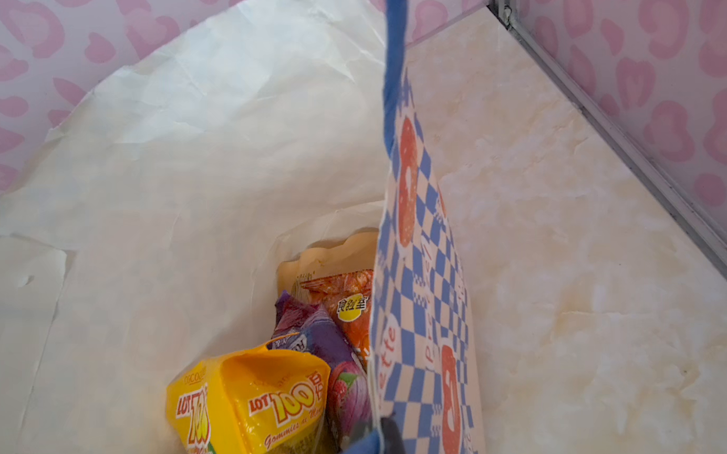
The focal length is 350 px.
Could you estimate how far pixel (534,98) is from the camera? 17.0 inches.
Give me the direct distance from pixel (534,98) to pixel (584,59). 3.6 inches.
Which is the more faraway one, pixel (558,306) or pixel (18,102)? Pixel (18,102).
